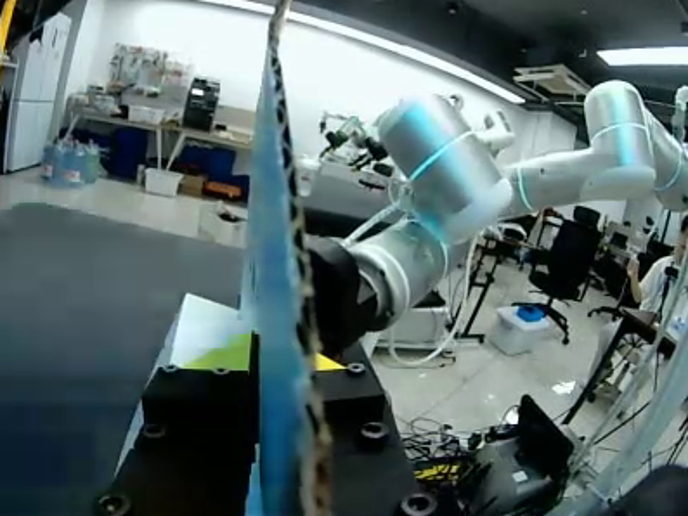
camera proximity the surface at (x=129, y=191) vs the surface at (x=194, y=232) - the surface at (x=194, y=232)
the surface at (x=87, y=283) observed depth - 0.41 meters
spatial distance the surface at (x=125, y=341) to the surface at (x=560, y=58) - 5.42 meters
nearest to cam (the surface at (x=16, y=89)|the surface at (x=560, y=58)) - the surface at (x=16, y=89)
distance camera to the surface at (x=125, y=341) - 0.35 meters
